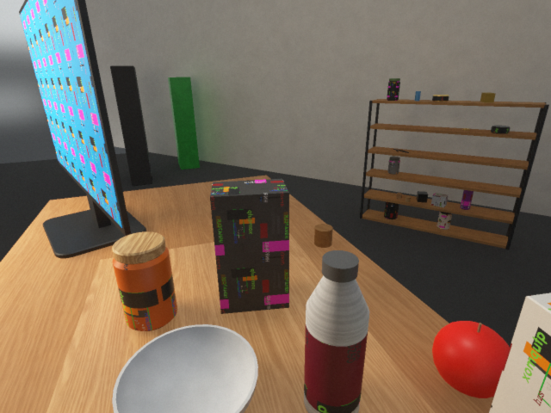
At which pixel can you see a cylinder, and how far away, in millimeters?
(323,235), 624 millimeters

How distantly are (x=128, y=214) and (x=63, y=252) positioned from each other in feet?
0.606

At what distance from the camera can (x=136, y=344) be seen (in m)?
0.410

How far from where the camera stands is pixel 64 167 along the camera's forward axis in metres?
0.835

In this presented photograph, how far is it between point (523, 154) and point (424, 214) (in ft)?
2.542

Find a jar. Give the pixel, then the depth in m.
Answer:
(145, 280), 0.399 m

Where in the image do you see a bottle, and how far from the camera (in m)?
(335, 337), 0.271 m

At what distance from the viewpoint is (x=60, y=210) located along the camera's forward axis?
83.8 centimetres

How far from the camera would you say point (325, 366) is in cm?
28.6

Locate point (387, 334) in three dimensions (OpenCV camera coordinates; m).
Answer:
(0.143, 0.163, 0.421)

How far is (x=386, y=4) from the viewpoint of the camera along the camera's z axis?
2444 mm

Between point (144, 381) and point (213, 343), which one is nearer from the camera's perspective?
point (144, 381)

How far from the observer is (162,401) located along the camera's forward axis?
0.333 m

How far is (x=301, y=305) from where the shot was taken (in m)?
0.476

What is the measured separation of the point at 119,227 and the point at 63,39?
0.927 ft

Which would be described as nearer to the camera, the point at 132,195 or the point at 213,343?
the point at 213,343

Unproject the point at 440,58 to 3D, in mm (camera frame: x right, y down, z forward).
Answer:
(1184, -1066, 2369)

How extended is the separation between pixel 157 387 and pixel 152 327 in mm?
93

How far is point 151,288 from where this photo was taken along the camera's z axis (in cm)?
40.7

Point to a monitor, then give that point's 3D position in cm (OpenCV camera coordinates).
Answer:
(77,125), at (-33.5, -13.7, 55.6)

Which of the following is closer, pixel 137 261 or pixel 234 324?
pixel 137 261
